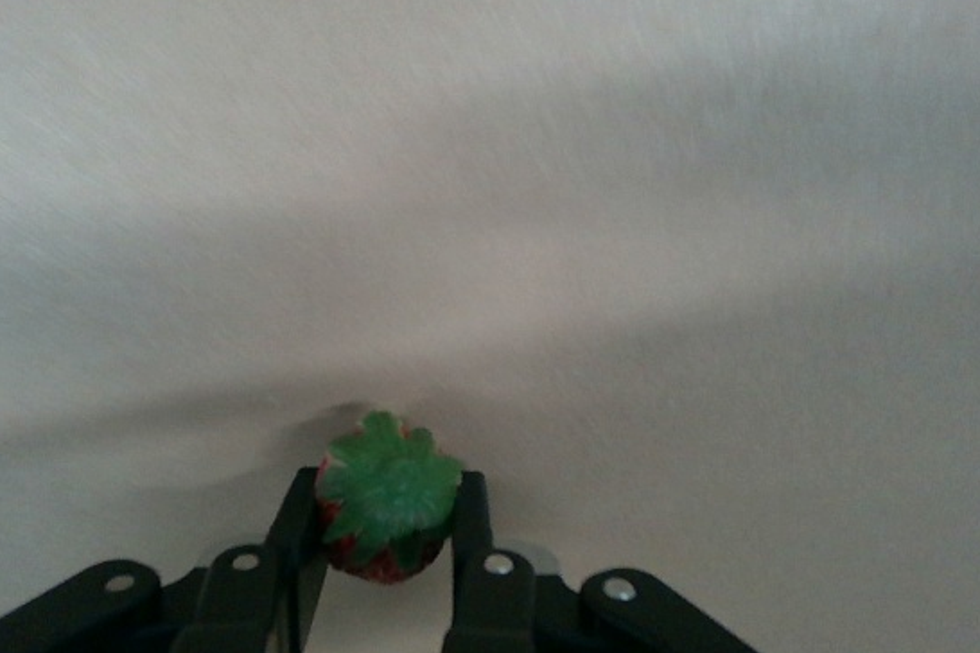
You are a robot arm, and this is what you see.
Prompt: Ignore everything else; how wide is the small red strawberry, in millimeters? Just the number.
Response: 29

